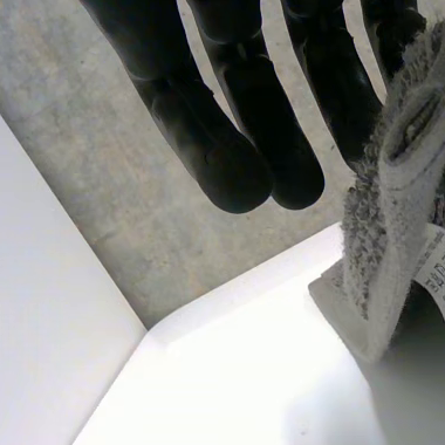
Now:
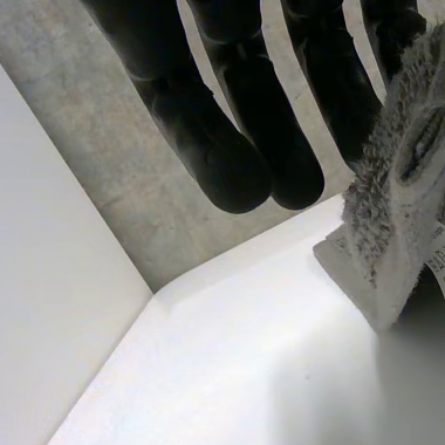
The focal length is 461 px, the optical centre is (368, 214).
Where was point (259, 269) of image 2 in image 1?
[254, 306]
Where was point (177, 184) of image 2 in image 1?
[170, 218]
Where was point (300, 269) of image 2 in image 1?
[296, 307]
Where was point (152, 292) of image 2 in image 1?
[146, 328]
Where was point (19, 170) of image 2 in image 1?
[9, 210]
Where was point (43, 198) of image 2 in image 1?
[34, 238]
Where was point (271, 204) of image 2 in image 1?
[265, 235]
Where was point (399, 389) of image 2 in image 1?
out of view
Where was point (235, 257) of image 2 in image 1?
[230, 291]
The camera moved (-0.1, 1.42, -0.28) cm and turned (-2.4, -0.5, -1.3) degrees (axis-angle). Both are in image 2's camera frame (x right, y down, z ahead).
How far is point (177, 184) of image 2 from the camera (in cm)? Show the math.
Match in image 1: (170, 218)
Lens distortion: small
Without the rotation = (170, 218) rotated by (2.4, 0.5, 1.3) degrees = (175, 194)
Parallax in y = 194 - 184 = 10 px
Pixels from centre = 194 - 214 = -20 px
Depth = (focal length * move down - pixels from centre * move ahead) / parallax = (461 * 1.42 - (-20) * (-0.28)) / 10 = (654.62 - 5.6) / 10 = 649.02 / 10 = 64.9 cm
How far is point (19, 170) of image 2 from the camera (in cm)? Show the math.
Match in image 1: (9, 210)
Lens distortion: too large to triangulate
Depth ≈ 49.5 cm
